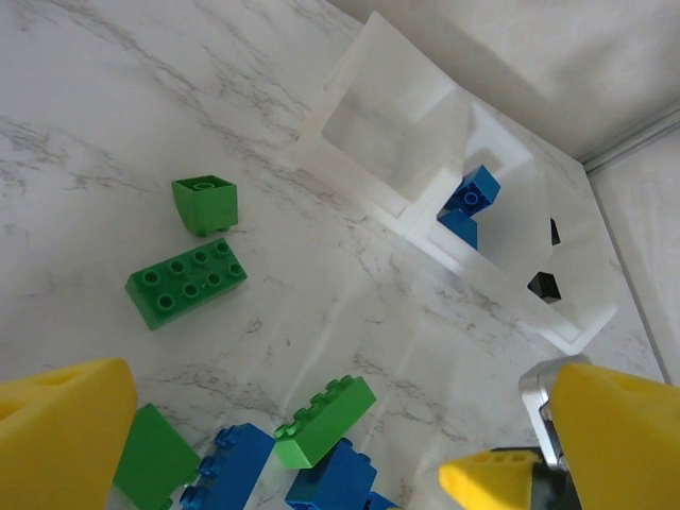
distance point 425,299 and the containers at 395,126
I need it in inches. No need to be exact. Approximately 8in.
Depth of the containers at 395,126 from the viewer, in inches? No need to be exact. Its depth is about 18in.
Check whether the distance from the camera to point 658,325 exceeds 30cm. yes
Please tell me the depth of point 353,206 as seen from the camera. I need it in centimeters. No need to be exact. I'd estimate 38cm.
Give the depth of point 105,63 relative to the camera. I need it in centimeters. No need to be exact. That's 30cm.
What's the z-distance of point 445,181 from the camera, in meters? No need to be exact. Somewhere near 0.35m.
